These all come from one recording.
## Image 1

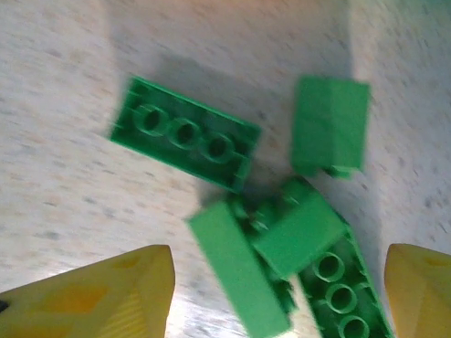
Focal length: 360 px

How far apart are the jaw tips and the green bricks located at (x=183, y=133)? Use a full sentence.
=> The straight-line distance between the gripper tips and the green bricks located at (x=183, y=133) is 9.0 centimeters.
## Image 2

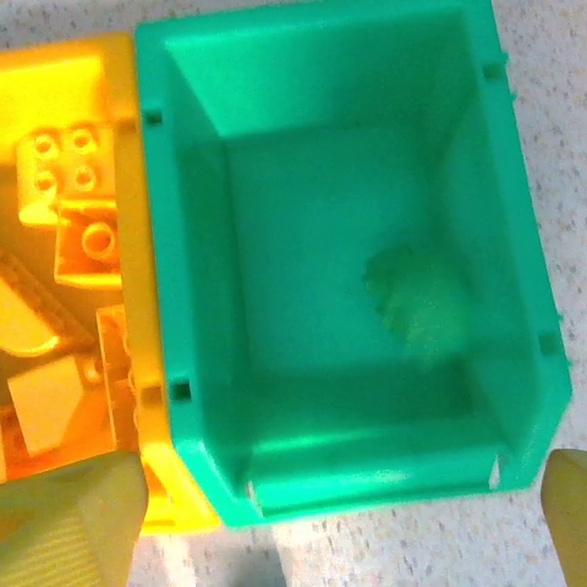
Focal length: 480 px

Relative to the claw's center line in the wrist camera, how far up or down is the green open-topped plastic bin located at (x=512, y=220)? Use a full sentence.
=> The gripper's vertical error to the green open-topped plastic bin located at (x=512, y=220), expressed in its own frame, is 2.8 centimeters up.
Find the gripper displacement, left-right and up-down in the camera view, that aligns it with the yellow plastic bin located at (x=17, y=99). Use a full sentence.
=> The lateral and vertical move bringing the gripper in line with the yellow plastic bin located at (x=17, y=99) is 12.1 centimeters to the left and 6.1 centimeters up.
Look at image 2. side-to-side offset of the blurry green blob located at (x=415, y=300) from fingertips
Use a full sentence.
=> The TCP must translate sideways to align with the blurry green blob located at (x=415, y=300), by 3.2 centimeters to the right.
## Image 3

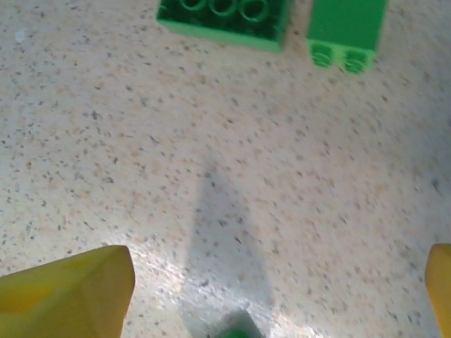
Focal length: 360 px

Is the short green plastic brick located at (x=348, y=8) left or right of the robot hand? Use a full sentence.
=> Aligning the TCP with the short green plastic brick located at (x=348, y=8) requires a shift to the right.
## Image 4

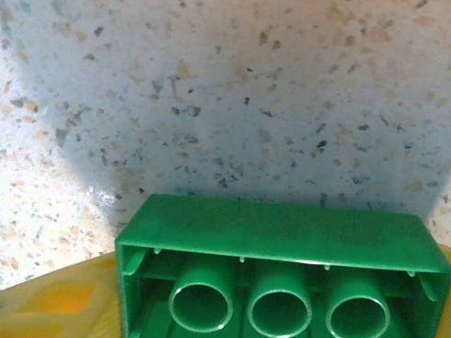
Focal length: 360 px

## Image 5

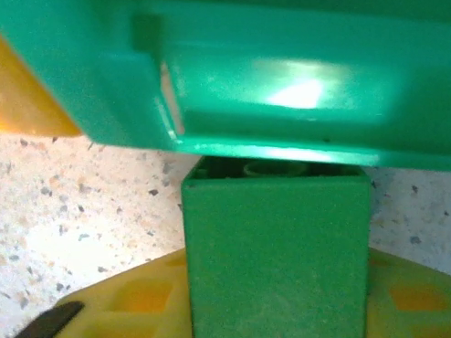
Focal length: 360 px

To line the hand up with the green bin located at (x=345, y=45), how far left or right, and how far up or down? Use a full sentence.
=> The horizontal and vertical correction to target the green bin located at (x=345, y=45) is 0.7 centimeters to the right and 6.3 centimeters up.
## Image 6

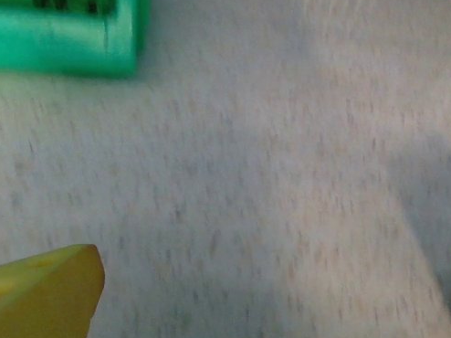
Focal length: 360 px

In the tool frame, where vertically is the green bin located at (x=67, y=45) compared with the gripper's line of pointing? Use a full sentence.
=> For the arm to point straight at the green bin located at (x=67, y=45), its up/down shift in the gripper's own frame is 2.9 centimeters up.
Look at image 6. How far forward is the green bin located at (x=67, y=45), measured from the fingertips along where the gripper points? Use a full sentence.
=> The forward offset of the green bin located at (x=67, y=45) from the gripper's fingertips along the gripper's axis is 12.3 centimeters.
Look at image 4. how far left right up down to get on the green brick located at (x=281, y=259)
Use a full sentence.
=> In the wrist camera view, aligning the jaws with the green brick located at (x=281, y=259) takes a move of 0.0 centimeters to the right and 2.2 centimeters up.
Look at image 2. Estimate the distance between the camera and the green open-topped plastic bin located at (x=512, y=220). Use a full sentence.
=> Along the camera's viewing axis, the green open-topped plastic bin located at (x=512, y=220) is 14.9 centimeters out.
